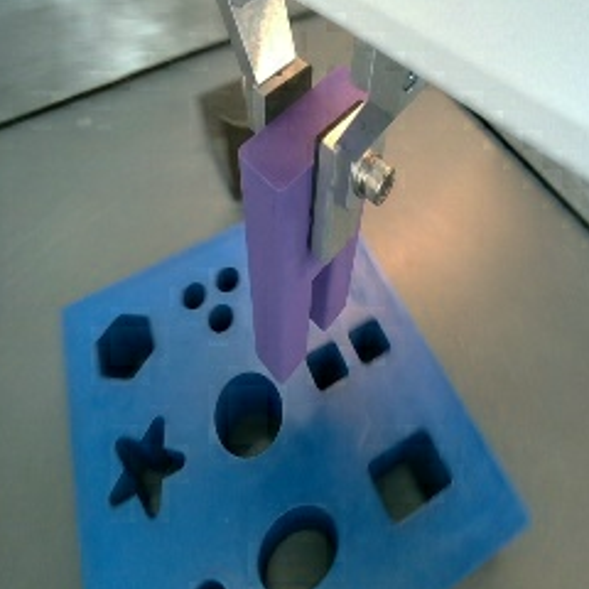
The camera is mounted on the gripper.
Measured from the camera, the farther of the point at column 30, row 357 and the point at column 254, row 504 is the point at column 30, row 357.
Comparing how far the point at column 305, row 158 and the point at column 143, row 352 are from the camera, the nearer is the point at column 305, row 158.
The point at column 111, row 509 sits 22 cm from the camera.
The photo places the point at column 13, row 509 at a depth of 26 cm.
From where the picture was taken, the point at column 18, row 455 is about 28 cm away.
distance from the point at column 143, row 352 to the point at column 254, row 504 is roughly 14 cm
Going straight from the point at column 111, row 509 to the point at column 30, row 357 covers 16 cm.
